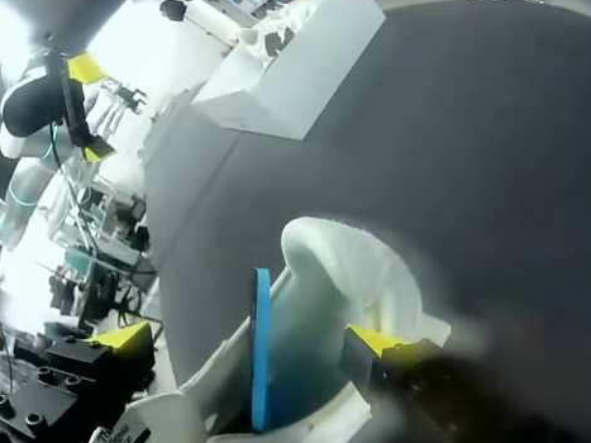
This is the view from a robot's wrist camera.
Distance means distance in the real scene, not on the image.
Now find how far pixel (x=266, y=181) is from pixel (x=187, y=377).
roughly 290 mm
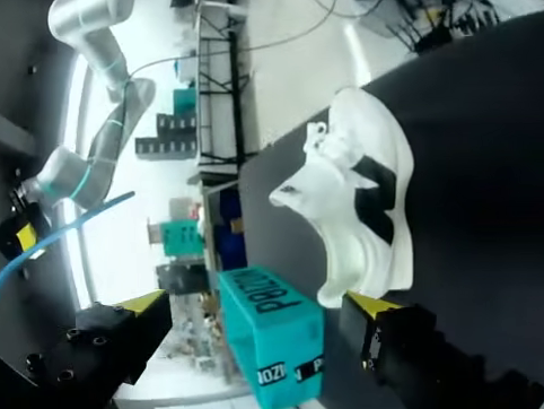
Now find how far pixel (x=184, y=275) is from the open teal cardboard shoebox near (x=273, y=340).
roughly 2461 mm
